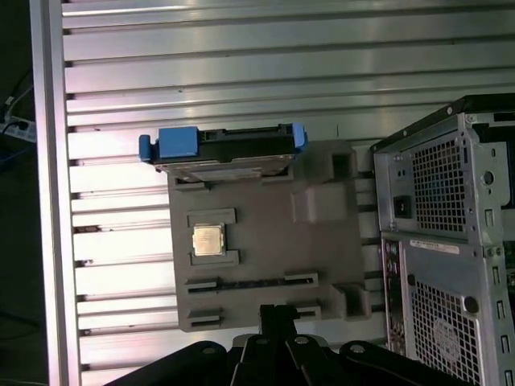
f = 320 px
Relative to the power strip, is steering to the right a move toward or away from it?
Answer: away from
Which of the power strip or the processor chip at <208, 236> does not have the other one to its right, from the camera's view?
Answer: the processor chip
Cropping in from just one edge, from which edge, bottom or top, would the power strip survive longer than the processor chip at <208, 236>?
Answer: bottom
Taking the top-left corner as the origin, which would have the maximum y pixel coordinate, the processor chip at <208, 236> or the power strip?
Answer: the processor chip
